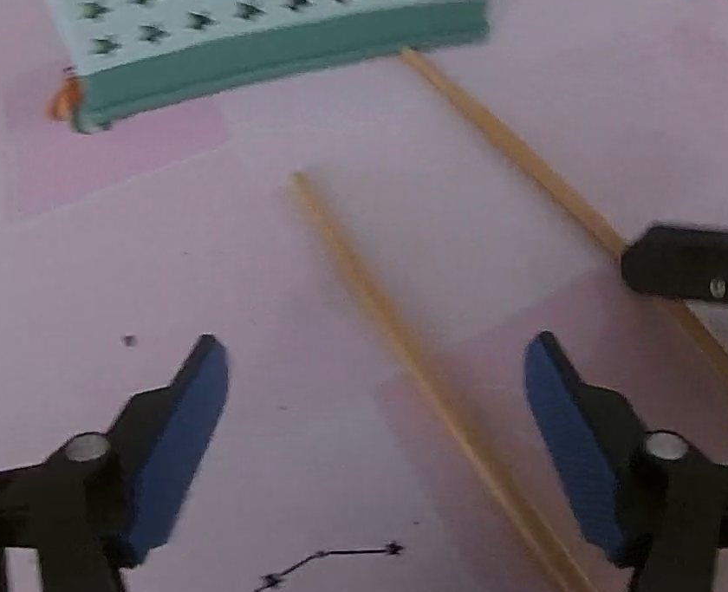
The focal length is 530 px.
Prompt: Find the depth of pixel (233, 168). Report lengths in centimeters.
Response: 18

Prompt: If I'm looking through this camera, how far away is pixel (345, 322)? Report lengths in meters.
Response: 0.16

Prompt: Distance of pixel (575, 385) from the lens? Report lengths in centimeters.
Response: 9

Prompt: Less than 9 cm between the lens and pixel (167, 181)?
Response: no

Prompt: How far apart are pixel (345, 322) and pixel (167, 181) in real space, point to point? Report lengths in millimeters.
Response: 83

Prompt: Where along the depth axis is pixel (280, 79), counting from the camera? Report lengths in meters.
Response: 0.21

